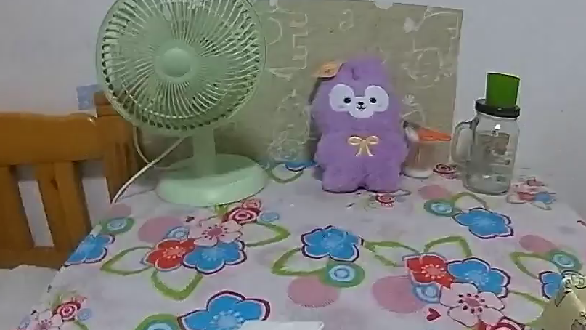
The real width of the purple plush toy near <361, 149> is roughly 128 millimetres.
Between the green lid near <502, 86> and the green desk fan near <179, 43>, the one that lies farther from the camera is the green lid.
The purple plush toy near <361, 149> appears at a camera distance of 640 millimetres.
